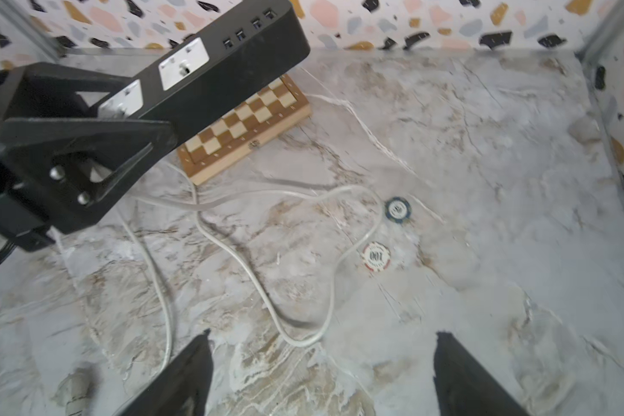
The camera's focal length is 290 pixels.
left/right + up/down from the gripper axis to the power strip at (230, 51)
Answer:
The gripper should go 0.055 meters to the left and 0.078 meters up.
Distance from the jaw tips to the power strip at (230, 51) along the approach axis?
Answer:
0.116 meters ahead.
